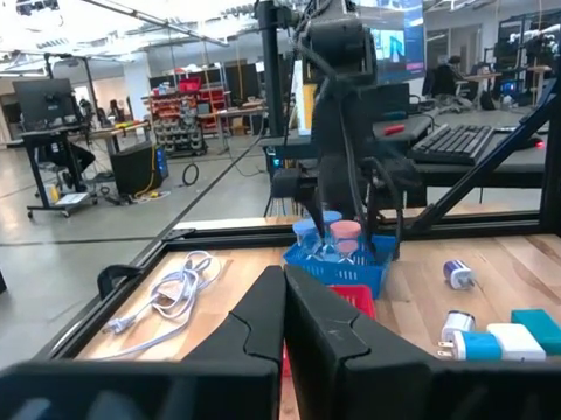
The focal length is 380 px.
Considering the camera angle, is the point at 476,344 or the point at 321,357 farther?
the point at 476,344

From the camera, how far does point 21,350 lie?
1841mm

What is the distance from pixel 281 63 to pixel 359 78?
796mm

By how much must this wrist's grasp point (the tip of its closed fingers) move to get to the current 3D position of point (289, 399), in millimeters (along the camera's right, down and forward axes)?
(8, 173, 273)

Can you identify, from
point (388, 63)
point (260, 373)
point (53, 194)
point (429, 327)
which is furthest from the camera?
point (53, 194)

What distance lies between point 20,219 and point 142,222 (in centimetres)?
166.6

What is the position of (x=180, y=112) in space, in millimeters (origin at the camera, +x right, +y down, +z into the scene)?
(-1403, -1366, 5212)

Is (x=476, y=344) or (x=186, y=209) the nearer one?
(x=476, y=344)

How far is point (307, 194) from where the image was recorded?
0.50m

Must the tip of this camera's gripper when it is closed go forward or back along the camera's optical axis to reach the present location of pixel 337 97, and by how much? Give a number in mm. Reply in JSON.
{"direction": "forward", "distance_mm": 291}

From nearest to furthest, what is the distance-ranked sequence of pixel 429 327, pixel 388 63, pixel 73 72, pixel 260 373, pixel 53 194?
pixel 260 373
pixel 429 327
pixel 388 63
pixel 53 194
pixel 73 72

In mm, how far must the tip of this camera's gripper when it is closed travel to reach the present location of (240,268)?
576

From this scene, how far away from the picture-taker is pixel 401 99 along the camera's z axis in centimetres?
122.9

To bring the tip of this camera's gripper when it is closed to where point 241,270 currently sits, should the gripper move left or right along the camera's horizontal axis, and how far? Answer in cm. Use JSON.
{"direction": "left", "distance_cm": 7.1}

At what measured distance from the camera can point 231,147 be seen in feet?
18.99

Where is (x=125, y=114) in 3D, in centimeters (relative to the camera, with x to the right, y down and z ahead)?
(-218.7, -134.6, 518.2)

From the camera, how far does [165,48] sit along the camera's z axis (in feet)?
16.48

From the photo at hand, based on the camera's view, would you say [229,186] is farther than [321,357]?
Yes

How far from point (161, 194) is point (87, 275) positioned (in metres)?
1.93

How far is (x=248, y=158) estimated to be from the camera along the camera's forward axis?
5.51m

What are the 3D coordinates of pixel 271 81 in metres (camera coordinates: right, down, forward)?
(-0.028, -0.388, 1.142)

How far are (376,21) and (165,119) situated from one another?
4550 millimetres

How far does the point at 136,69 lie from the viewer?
5.05 meters

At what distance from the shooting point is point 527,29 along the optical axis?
4.53 metres

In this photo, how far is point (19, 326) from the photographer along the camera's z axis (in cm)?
205.4

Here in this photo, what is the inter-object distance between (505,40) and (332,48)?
5160 mm
